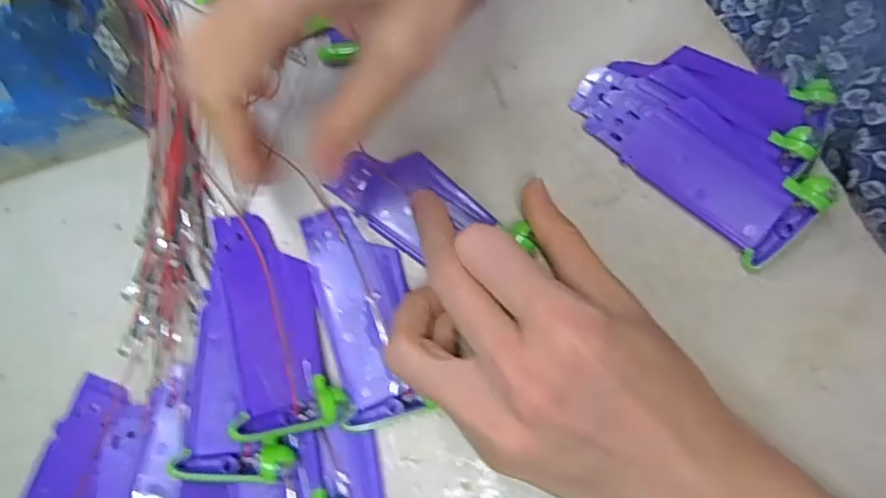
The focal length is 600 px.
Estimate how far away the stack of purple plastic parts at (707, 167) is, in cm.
25.1
